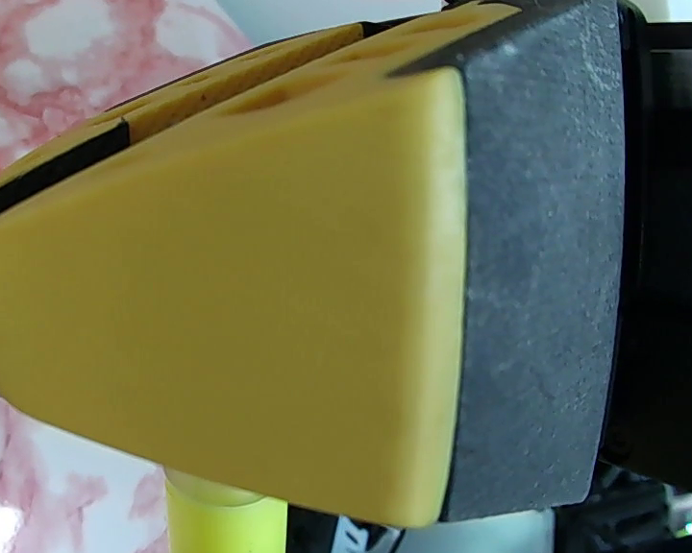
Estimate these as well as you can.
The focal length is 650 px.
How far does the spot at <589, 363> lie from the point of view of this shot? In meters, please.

0.062 meters

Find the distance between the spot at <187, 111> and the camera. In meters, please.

0.072 meters

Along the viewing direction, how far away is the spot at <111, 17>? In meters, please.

0.372 meters

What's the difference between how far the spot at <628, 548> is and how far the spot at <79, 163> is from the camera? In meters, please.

2.279 meters

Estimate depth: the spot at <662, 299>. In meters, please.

0.085 meters

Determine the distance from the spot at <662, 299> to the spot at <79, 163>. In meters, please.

0.079 meters

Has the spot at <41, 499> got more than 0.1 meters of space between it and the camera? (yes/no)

Yes

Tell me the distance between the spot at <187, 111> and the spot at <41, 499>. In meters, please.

0.220 meters

